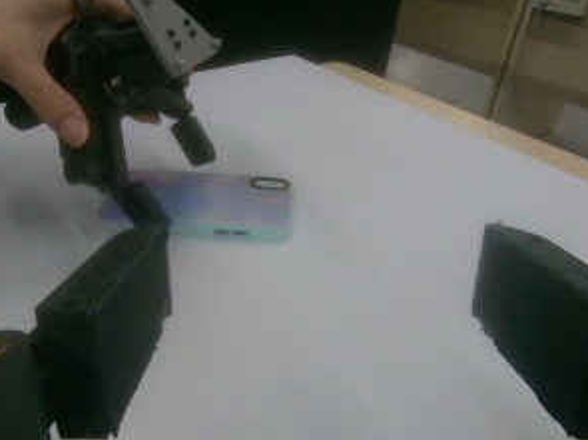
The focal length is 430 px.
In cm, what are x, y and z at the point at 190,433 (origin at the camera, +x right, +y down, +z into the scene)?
(-4.6, 9.5, 19.1)

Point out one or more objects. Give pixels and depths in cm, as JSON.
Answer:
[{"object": "phone", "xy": [212, 206], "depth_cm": 33.9}]

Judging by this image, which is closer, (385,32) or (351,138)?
(351,138)

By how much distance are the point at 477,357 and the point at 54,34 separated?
1.006ft

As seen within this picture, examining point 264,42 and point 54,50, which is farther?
point 264,42

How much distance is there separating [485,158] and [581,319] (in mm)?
396

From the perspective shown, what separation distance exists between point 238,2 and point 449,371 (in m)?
1.235

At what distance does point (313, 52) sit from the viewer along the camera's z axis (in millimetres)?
1478

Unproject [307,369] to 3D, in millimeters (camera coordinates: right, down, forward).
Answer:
(7, 77, 222)

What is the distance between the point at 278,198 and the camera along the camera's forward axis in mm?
354

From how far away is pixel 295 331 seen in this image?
0.244 m

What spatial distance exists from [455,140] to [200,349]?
35.7 centimetres

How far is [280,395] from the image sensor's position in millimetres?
209

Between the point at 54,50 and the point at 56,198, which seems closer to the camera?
the point at 54,50

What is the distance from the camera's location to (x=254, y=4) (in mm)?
1252

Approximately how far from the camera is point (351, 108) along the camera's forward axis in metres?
0.523

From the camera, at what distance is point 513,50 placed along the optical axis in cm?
158.8

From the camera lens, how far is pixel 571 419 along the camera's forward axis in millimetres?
75
